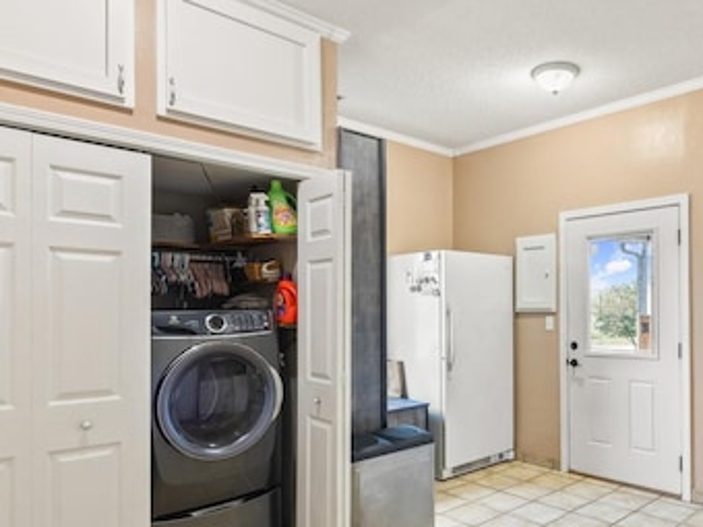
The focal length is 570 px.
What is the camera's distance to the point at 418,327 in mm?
4334

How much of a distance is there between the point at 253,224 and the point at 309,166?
0.41m

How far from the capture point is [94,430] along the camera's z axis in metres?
2.38

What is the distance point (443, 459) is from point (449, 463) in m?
0.06

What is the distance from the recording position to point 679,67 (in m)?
3.32

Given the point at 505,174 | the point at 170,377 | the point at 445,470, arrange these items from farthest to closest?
the point at 505,174, the point at 445,470, the point at 170,377

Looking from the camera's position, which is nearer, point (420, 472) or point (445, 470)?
point (420, 472)

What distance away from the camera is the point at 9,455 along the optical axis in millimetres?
2233

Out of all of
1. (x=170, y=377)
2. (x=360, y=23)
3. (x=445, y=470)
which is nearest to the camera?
(x=170, y=377)

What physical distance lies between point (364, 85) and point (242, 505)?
271cm

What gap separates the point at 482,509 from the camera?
11.3 ft

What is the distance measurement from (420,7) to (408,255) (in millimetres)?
1956

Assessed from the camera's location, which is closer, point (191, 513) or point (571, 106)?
point (191, 513)

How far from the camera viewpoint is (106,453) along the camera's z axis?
2393 mm

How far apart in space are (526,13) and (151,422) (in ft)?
8.65

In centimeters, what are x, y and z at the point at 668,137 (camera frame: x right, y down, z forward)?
(216, -86, 361)

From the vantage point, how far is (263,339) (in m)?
2.93

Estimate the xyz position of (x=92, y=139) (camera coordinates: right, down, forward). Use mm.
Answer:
(-968, -463, 2516)

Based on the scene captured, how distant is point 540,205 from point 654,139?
3.35ft

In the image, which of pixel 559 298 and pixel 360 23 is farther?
pixel 559 298

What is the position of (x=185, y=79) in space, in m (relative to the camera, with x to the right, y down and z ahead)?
(-0.67, -0.77, 2.72)

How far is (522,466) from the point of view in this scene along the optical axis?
4.33 meters

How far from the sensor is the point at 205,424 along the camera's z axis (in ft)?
9.34
